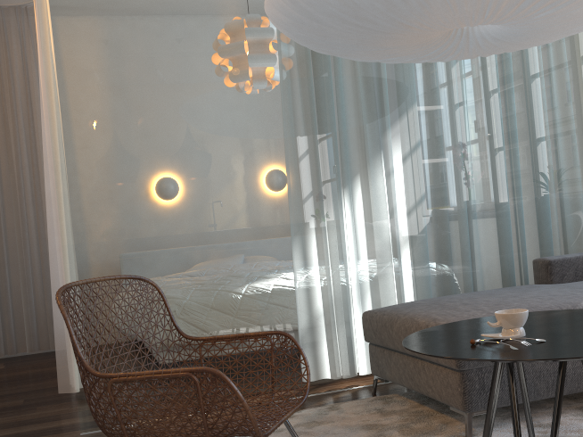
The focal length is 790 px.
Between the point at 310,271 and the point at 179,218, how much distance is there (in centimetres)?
68

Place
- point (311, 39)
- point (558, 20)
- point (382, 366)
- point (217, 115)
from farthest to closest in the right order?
1. point (217, 115)
2. point (382, 366)
3. point (311, 39)
4. point (558, 20)

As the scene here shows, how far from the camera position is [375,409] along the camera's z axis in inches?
133

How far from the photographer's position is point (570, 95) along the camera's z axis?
4304 millimetres

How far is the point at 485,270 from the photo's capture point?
4123 mm

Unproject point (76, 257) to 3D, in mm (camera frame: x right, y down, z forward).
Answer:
(-958, 174, 3579)

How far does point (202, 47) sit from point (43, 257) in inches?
126

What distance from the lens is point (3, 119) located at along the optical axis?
20.9ft

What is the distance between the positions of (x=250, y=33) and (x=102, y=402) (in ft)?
6.73

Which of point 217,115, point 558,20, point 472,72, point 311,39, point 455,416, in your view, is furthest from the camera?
point 472,72

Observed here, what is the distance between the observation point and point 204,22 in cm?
378

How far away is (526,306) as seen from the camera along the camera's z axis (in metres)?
3.02

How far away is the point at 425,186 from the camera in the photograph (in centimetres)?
405

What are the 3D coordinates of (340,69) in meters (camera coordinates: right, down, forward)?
(0.25, -0.75, 3.95)

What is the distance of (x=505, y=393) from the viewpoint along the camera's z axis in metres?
2.84

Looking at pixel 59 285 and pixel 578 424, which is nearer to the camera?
pixel 578 424

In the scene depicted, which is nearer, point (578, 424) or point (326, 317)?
point (578, 424)

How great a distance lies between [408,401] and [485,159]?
1.42 m

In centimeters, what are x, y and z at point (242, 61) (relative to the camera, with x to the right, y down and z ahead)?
(-23, -75, 382)

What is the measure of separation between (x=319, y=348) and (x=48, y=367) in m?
2.69

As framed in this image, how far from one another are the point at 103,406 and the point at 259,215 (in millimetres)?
1377

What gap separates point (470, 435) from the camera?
281 cm

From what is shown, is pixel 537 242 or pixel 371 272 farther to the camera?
pixel 537 242
